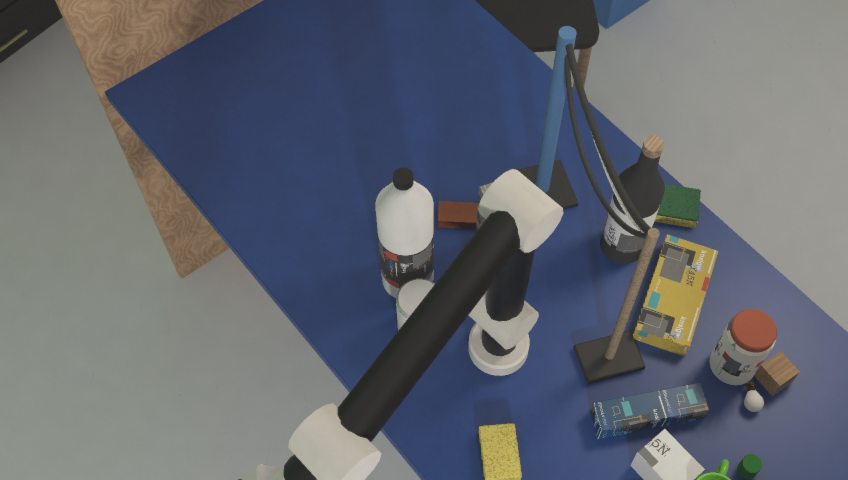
<question>Which is at a greater distance from the camera, the block at 457,215 or the cylinder at 749,466? Answer in a sentence.</question>
<answer>The more distant is the block.</answer>
<question>Which object has the greater depth, the surface at 588,172 or the sponge at 679,206? Answer in a sentence.</question>
<answer>It would be the sponge at 679,206.</answer>
<question>So how far is the surface at 730,101 from the surface at 588,172? (in cm) Tell me briefly.</question>
<answer>About 150 centimeters, straight-line.</answer>
<question>Between the surface at 2,91 and the box at 649,410, which is at greater depth? Answer in a sentence.</question>
<answer>My answer is the surface at 2,91.</answer>
<question>From where this photo was taken, how far away is the surface at 216,114? (in cm) Answer in a sentence.</question>
<answer>The surface at 216,114 sits about 195 centimeters away.</answer>
<question>i need the depth for the surface at 157,324
(in cm) Tell me briefly.</question>
<answer>Estimated at 255 centimeters.</answer>
